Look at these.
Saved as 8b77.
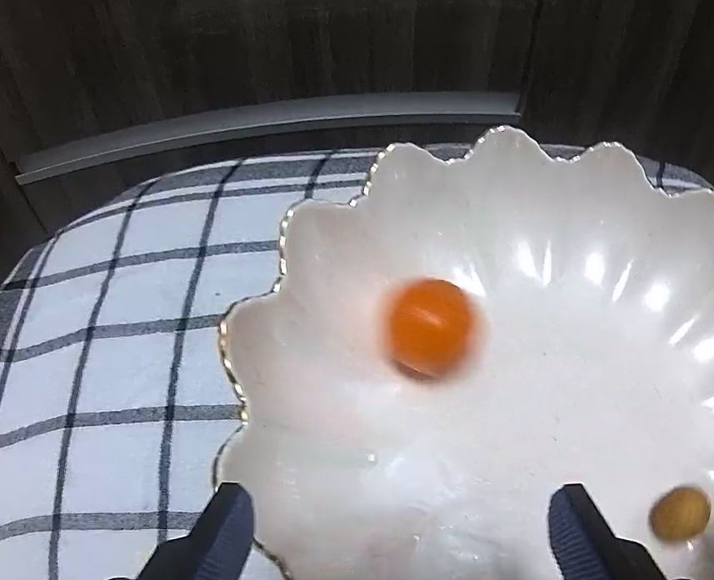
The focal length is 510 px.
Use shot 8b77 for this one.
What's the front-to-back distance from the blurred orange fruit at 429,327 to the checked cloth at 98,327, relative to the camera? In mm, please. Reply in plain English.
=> Around 52 mm, I think.
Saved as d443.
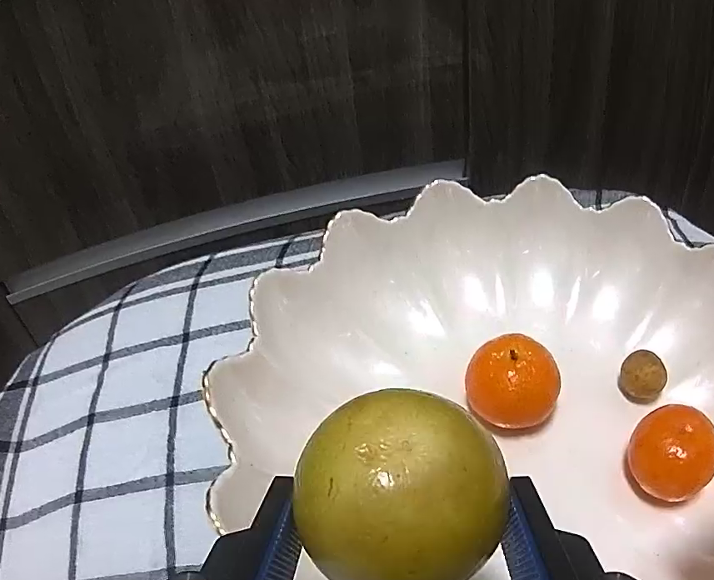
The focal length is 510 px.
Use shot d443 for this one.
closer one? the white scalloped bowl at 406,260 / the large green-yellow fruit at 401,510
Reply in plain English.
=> Going with the large green-yellow fruit.
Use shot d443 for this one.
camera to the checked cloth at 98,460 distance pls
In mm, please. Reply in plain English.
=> I'd estimate 260 mm.
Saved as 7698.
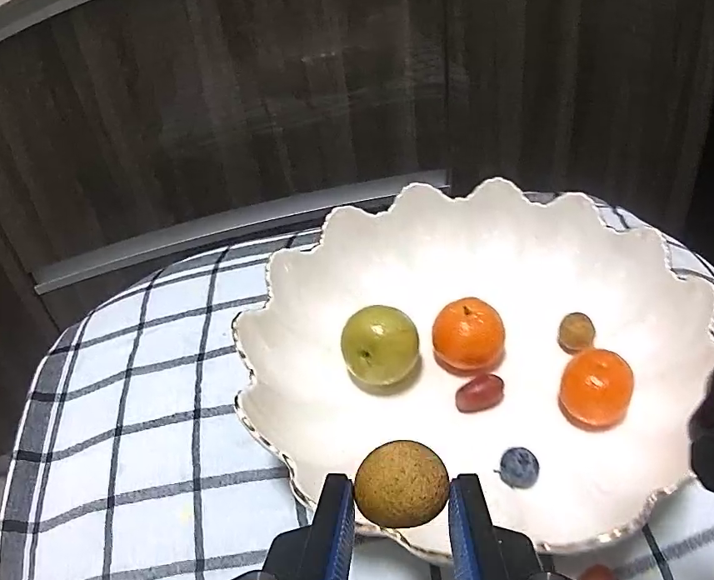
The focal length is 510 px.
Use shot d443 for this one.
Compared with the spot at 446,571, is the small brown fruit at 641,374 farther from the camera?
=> Yes
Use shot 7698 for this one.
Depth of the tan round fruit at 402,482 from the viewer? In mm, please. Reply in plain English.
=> I'd say 111 mm.
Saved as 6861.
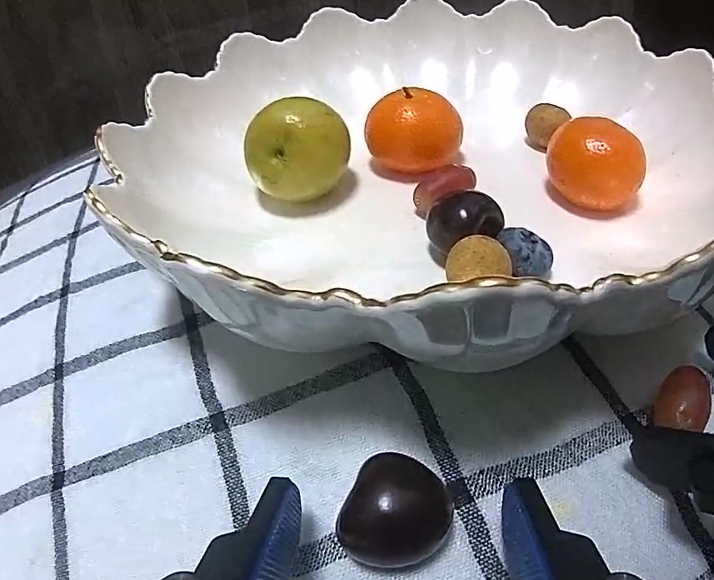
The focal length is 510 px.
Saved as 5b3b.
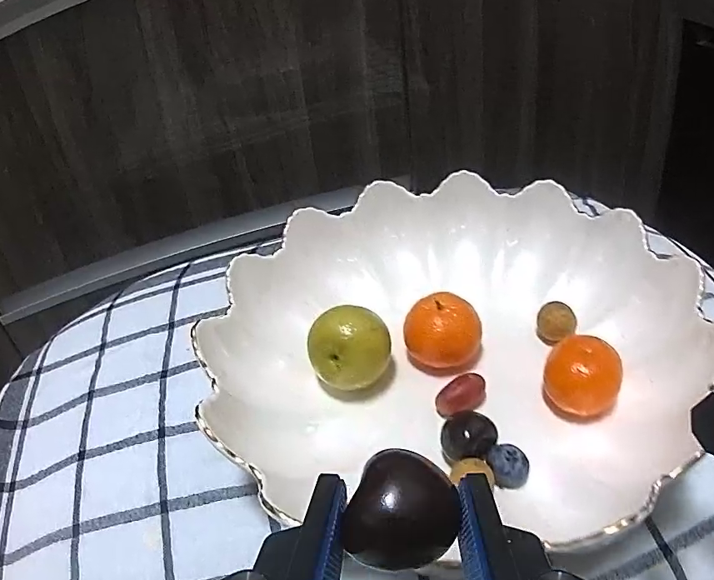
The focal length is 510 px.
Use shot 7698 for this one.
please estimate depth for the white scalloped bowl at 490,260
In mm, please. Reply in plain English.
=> That's 376 mm.
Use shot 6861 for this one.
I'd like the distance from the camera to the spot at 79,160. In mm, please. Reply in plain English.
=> Approximately 354 mm.
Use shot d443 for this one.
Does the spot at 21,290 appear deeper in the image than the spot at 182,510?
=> Yes
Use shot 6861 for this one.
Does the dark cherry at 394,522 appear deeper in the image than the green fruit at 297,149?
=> No
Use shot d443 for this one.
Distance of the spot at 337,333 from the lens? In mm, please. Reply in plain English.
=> The spot at 337,333 sits about 273 mm away.
